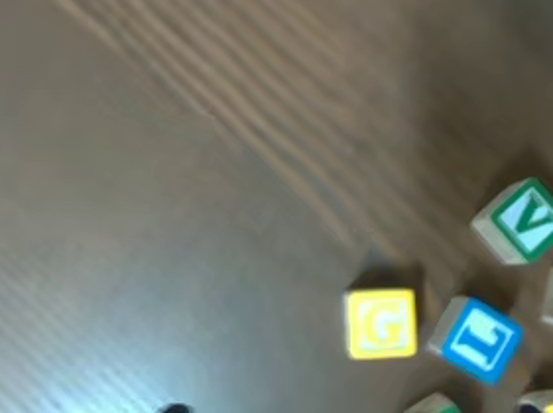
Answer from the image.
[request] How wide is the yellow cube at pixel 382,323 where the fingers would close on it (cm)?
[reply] around 3.2 cm
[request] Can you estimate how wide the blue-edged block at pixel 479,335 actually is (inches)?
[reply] around 1.4 in
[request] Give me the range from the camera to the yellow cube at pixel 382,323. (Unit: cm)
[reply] around 29.2 cm
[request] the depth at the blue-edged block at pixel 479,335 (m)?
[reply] around 0.295 m
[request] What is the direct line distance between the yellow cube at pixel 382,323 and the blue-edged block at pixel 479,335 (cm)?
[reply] around 4.5 cm
